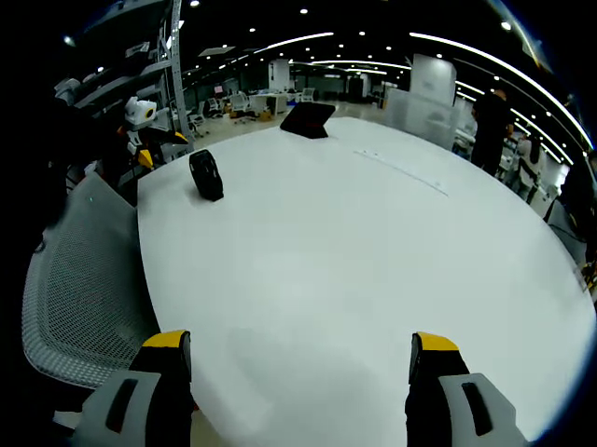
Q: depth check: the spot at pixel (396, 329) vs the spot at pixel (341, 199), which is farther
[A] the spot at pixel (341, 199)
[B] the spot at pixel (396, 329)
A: [A]
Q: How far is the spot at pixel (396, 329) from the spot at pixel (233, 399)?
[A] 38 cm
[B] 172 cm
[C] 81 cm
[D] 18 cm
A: [D]
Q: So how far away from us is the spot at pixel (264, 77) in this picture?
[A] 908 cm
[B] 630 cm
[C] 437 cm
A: [C]
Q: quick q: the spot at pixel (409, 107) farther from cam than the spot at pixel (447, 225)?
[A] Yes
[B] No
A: [A]
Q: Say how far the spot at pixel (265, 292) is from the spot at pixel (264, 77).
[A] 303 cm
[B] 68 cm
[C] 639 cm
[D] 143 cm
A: [C]
